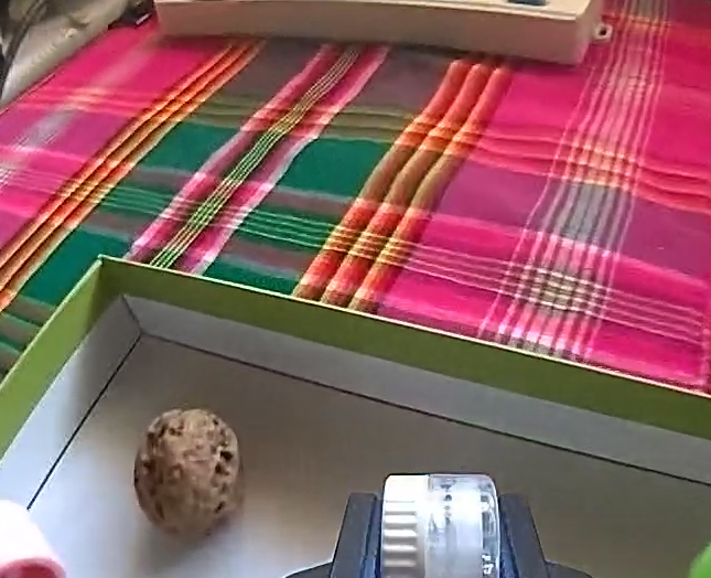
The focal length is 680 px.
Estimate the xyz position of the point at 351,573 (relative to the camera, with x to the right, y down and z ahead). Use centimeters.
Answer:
(-0.1, 4.1, 9.2)

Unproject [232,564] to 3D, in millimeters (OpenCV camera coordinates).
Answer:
(-32, 67, 156)

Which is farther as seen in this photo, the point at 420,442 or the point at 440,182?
the point at 440,182

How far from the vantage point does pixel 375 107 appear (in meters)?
0.288

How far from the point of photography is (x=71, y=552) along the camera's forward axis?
0.165 m

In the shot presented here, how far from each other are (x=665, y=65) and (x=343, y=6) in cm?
16.2

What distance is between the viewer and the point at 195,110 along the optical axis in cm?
31.6

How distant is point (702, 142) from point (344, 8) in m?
0.187

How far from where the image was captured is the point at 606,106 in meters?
0.269

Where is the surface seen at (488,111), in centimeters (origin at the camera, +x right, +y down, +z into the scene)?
(5.5, -7.5, 27.5)

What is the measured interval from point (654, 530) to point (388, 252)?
0.399ft

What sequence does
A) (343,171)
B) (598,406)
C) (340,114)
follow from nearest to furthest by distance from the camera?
(598,406)
(343,171)
(340,114)

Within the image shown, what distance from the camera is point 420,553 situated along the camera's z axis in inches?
3.86

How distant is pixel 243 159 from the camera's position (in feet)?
0.908

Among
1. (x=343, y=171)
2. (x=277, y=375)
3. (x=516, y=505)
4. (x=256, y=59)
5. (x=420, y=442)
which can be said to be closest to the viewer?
(x=516, y=505)

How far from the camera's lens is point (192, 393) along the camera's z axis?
194mm

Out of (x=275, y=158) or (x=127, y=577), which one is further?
(x=275, y=158)

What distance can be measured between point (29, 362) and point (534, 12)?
0.823ft

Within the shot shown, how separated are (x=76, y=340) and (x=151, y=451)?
5.3 centimetres

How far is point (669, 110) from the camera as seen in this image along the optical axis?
0.862ft

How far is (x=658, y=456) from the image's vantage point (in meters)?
0.145

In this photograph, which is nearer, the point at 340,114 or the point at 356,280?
the point at 356,280

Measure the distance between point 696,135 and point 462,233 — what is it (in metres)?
0.116
